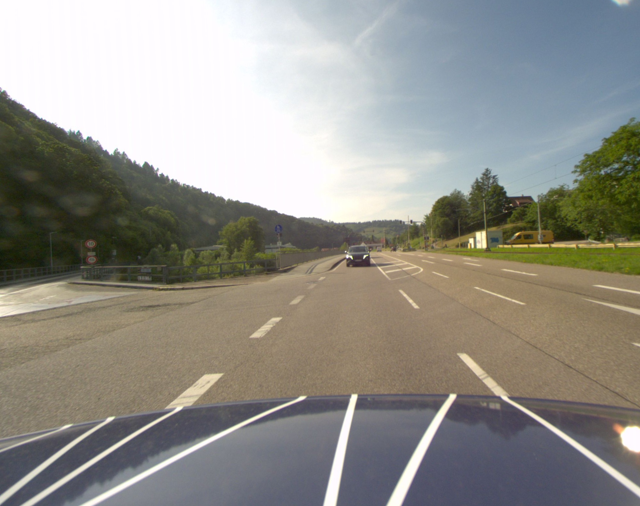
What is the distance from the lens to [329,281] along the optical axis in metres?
14.1

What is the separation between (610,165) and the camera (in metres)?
25.1

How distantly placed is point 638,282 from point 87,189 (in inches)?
3677

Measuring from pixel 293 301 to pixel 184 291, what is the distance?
7.20 m

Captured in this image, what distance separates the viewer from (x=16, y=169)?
67.3m

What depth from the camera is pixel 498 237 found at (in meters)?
44.6

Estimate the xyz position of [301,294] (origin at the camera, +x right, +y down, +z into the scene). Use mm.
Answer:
(-550, 1526, 10933)

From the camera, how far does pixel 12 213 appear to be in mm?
62778

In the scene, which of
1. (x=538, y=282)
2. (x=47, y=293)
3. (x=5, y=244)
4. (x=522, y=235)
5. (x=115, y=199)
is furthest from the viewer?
(x=115, y=199)

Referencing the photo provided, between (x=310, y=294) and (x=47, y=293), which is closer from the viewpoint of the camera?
(x=310, y=294)

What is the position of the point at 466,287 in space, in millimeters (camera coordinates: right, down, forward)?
(4553, 1067, 8442)

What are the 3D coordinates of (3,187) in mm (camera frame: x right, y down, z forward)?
(-56925, -12026, 61170)

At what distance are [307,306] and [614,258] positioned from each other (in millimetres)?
12645

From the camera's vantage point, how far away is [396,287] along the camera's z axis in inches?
359

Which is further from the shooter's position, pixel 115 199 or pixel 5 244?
pixel 115 199

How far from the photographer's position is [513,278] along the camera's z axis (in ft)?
32.2

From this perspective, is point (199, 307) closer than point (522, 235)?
Yes

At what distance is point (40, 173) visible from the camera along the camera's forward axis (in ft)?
228

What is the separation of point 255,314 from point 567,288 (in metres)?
8.70

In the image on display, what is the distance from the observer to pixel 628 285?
7159mm

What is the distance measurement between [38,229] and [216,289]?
72047mm

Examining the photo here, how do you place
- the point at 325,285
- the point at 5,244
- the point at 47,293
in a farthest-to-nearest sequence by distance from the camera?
1. the point at 5,244
2. the point at 47,293
3. the point at 325,285

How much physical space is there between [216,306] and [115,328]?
261 cm
